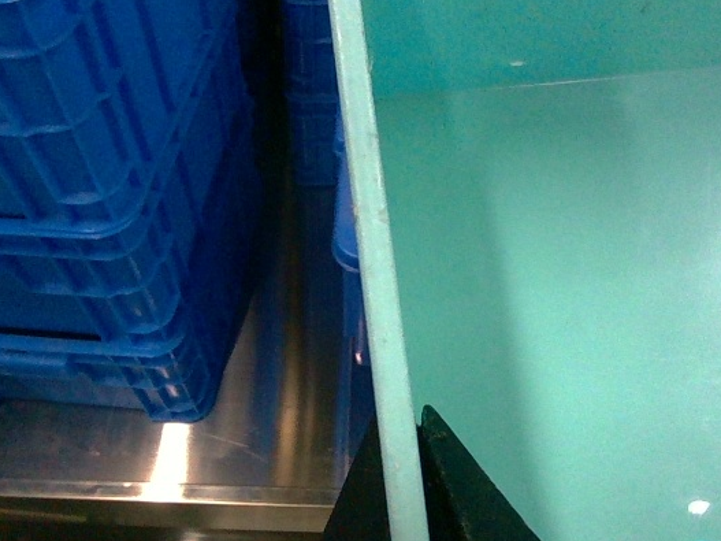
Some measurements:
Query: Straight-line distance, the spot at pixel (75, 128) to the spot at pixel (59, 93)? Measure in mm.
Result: Approx. 24mm.
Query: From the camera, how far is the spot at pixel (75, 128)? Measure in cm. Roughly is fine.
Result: Approx. 34cm.
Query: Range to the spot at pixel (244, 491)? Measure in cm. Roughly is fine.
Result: Approx. 60cm.
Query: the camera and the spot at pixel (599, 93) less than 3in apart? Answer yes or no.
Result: No.
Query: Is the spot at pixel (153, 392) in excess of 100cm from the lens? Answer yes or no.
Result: No.
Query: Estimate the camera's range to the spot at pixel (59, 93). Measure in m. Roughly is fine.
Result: Approx. 0.32m.
